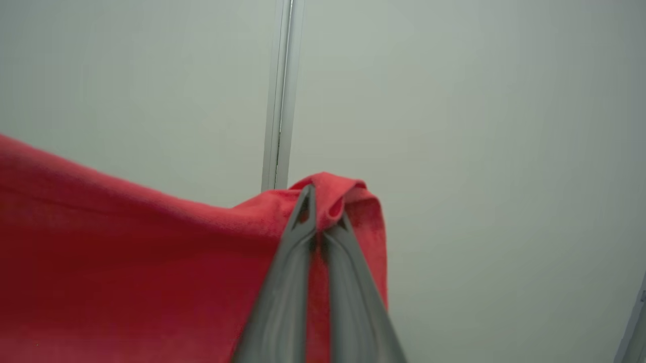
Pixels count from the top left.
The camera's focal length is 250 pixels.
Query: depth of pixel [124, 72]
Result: 63.3 centimetres or so.
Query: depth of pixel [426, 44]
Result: 58.4 centimetres or so.
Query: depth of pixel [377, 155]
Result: 64.0 centimetres or so.
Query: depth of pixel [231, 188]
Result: 67.3 centimetres or so.
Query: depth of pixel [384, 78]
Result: 60.5 centimetres or so.
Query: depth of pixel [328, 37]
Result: 60.1 centimetres or so.
